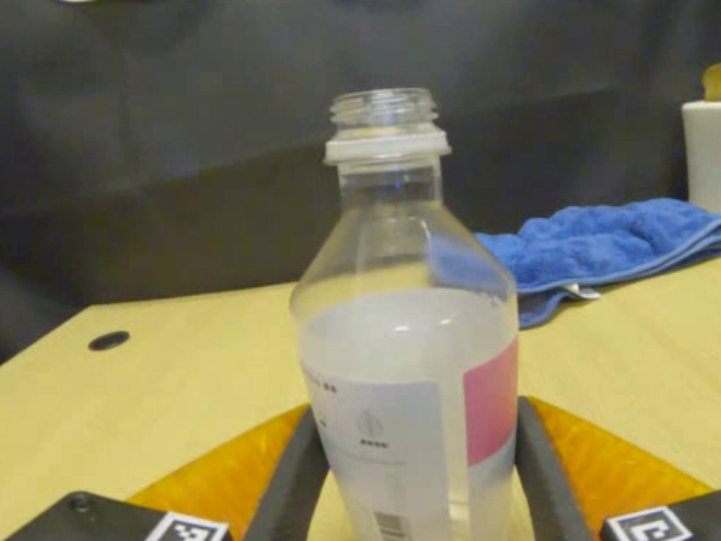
Q: Is the spot at (550,267) nearer the camera than the spot at (489,372), or is it the reverse?
A: the spot at (489,372)
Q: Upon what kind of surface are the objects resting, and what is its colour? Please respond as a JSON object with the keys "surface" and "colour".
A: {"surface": "table", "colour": "light wood"}
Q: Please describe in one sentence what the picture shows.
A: An uncapped, clear plastic bottle containing a cloudy liquid is positioned between the orange and black fingers of a gripper, with a blue cloth lying behind it.
Q: Checking: how far is the spot at (715,159) from my camera right now in meters? Round it.
A: 0.43 m
Q: Which object has the greater depth, the spot at (185,336) or the wooden table @ (176,372)?
A: the spot at (185,336)
Q: Is the spot at (39,204) less than 0.3 m from the camera?
A: no
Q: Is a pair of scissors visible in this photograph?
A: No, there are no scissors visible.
